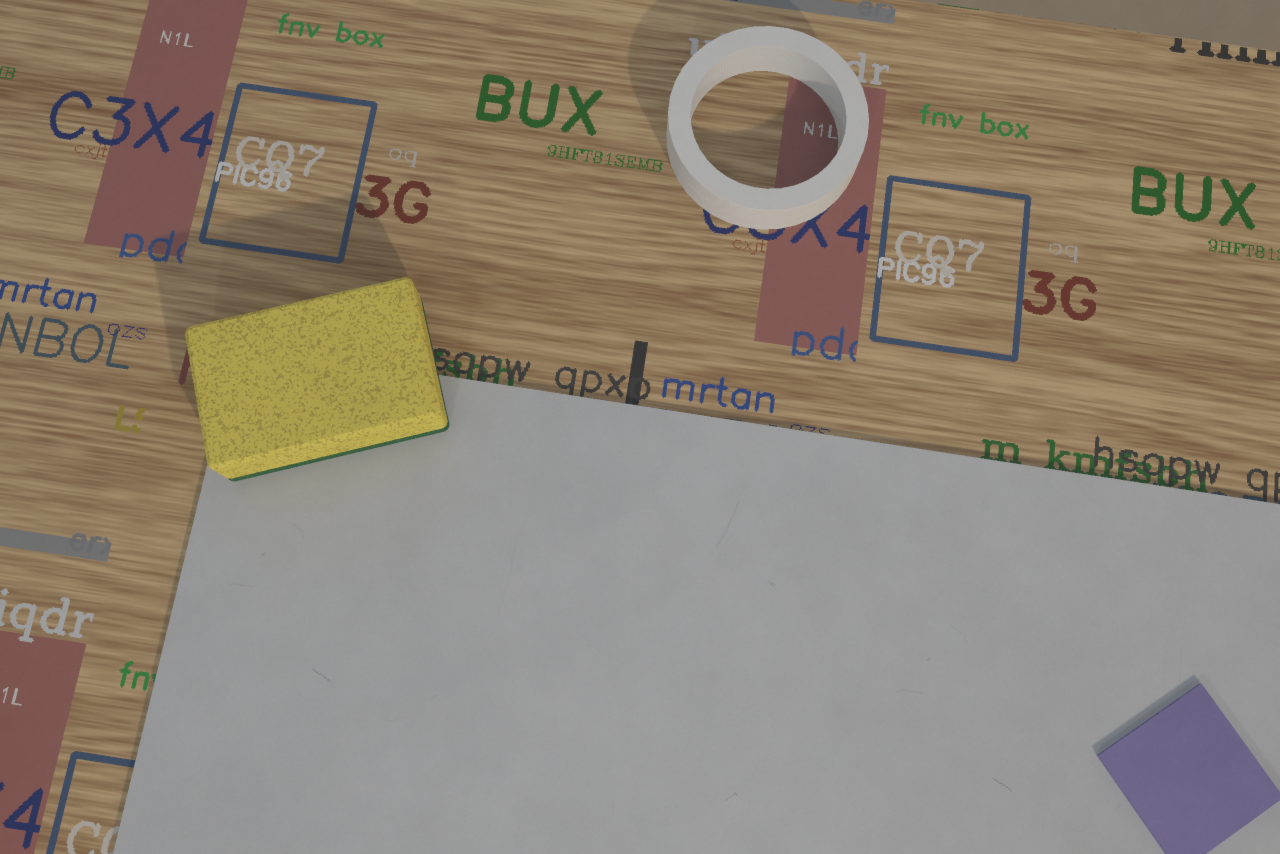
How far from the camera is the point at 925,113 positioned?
0.627 metres

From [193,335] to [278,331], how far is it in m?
0.038

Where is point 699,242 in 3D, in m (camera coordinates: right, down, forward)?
(0.029, -0.091, 0.609)

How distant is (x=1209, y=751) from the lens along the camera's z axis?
0.550m

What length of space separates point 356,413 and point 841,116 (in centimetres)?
27.7

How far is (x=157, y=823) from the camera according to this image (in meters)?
0.540

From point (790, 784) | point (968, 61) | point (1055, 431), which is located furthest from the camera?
point (968, 61)

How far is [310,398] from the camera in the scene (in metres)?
0.553

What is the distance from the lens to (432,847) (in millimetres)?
539

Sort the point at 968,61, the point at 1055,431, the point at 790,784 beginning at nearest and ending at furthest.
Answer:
the point at 790,784
the point at 1055,431
the point at 968,61

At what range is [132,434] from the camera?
22.97 inches

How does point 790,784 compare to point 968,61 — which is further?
point 968,61

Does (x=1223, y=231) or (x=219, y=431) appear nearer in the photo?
(x=219, y=431)

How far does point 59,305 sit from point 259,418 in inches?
5.23

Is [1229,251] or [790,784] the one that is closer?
[790,784]

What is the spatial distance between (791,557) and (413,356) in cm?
19.6

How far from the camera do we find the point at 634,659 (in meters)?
0.559

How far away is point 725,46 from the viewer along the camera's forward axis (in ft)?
1.992

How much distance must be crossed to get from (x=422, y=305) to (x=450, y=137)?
9.3cm

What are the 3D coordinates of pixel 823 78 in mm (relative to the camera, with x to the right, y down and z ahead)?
(91, -173, 612)

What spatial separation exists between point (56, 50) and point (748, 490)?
417mm

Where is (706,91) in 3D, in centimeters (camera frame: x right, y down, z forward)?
(3.4, -17.0, 62.6)

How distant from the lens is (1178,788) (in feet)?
1.791
